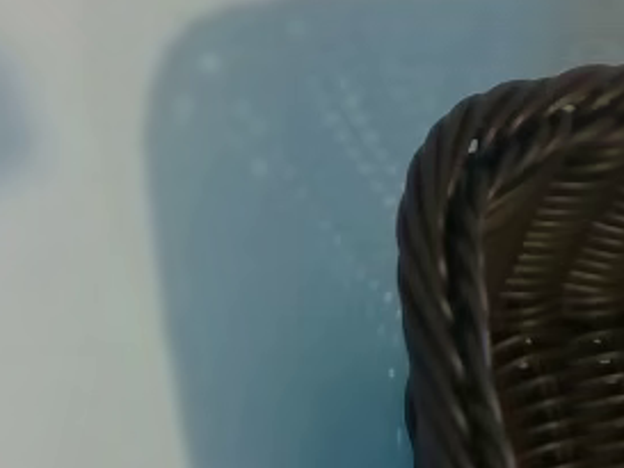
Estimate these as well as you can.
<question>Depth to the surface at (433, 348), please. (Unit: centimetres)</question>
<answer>24.0</answer>
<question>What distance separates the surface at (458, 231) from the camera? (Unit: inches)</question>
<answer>9.7</answer>
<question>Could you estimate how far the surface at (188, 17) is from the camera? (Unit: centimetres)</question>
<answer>34.2</answer>
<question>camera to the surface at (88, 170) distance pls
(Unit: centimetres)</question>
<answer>32.5</answer>
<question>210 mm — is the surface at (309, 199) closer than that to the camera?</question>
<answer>No.</answer>
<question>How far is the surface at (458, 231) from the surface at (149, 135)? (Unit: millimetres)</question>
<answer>117</answer>
